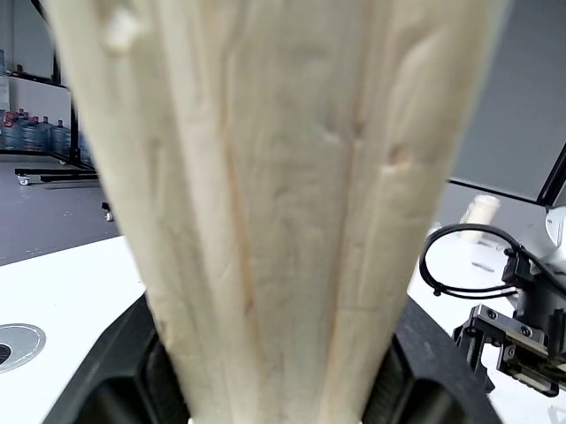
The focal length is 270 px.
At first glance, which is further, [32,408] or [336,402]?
[32,408]

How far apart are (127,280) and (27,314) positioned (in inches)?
4.01

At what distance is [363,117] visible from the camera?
0.134ft

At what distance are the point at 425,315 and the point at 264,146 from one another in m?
0.055

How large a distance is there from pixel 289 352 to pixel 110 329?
0.133ft

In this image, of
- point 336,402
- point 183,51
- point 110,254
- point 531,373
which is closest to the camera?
point 183,51

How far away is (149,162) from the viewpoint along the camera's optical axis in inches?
1.74

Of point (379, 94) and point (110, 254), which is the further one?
point (110, 254)

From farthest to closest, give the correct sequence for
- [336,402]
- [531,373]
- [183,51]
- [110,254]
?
[110,254], [531,373], [336,402], [183,51]

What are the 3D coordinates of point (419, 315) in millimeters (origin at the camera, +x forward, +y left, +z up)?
(65, -33, -20)

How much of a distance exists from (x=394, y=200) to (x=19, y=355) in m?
0.316

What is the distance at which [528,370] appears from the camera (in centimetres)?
18.5

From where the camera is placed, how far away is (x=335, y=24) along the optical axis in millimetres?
36

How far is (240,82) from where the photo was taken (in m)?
0.039

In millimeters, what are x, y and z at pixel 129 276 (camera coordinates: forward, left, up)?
(356, 203, -60)

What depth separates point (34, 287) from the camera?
0.976 feet

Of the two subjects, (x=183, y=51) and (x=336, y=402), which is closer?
(x=183, y=51)

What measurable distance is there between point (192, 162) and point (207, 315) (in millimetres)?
31

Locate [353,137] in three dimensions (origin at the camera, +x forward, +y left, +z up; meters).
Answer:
(0.042, -0.011, 0.015)

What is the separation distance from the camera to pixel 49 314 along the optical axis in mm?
268

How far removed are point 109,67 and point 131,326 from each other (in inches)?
2.00

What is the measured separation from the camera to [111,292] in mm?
320

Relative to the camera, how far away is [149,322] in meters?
0.061
